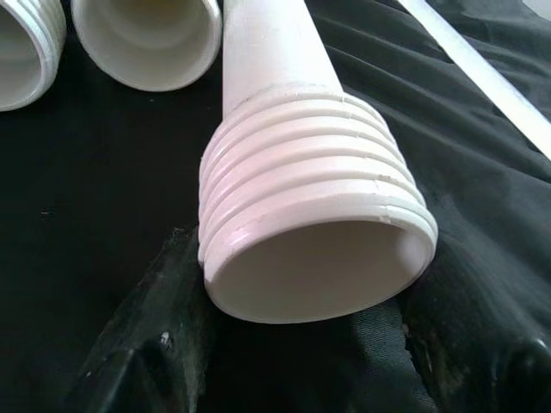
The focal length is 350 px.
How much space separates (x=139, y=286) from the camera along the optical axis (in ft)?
0.213

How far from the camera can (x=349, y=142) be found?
0.064m

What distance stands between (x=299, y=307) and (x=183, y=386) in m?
0.029

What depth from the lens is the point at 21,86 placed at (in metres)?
0.130

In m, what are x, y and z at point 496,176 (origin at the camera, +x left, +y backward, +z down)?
(-0.095, -0.148, -0.011)

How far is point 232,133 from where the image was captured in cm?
7.2

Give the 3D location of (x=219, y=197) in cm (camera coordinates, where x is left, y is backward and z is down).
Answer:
(1.1, -6.6, -0.1)

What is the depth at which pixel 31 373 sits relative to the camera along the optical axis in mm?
86

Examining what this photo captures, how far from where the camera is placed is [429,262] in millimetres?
69

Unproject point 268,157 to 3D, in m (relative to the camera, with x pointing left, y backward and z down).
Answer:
(0.001, -0.063, -0.008)

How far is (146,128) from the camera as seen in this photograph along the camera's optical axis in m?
0.140

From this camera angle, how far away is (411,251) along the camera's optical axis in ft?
0.229

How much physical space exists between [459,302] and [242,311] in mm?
42

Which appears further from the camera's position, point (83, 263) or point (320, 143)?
point (83, 263)

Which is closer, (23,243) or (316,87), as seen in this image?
(316,87)

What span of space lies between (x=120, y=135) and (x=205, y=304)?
9.4cm

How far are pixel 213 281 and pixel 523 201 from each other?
13.7 cm

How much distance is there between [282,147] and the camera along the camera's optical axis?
0.208ft

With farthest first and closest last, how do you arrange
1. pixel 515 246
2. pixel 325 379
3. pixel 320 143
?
pixel 515 246, pixel 325 379, pixel 320 143

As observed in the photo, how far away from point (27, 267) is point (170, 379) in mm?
67

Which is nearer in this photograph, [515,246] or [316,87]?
[316,87]

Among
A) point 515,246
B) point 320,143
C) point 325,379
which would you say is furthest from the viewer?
point 515,246

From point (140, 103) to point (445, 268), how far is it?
132mm
